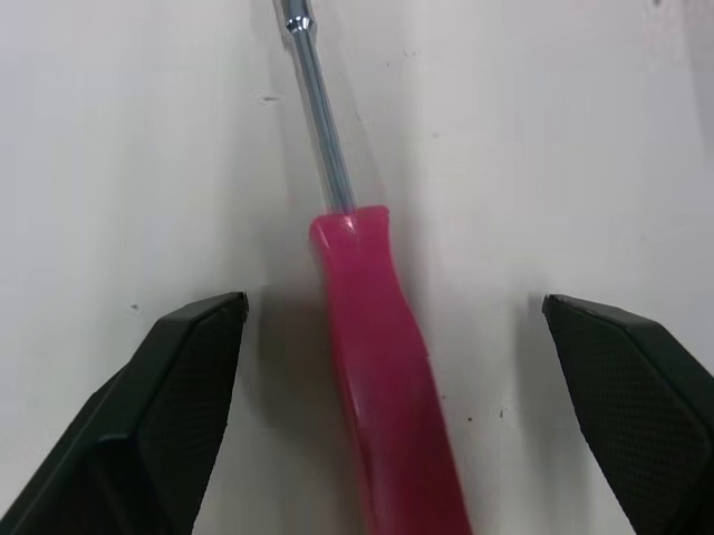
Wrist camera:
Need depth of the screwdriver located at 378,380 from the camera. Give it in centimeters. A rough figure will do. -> Depth: 8cm.
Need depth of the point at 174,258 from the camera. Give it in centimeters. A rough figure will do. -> Depth: 10cm.
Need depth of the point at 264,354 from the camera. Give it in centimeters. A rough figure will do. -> Depth: 10cm.
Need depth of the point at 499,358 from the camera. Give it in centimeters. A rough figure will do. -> Depth: 10cm.
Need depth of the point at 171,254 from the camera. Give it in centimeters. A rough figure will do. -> Depth: 10cm.
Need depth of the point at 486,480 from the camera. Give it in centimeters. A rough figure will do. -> Depth: 9cm.
